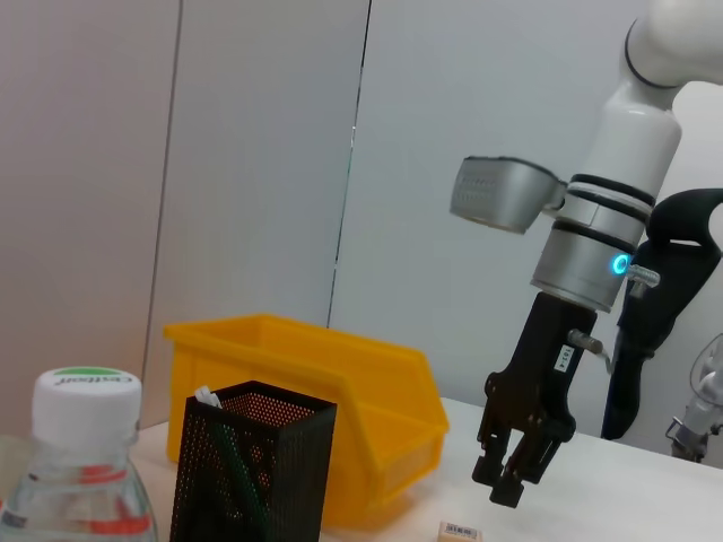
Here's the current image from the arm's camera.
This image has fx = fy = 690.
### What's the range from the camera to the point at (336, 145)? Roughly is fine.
0.95 m

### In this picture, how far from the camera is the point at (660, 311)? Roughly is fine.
2.24 m

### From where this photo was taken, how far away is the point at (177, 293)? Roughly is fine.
0.69 m

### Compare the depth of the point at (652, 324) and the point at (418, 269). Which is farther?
the point at (652, 324)

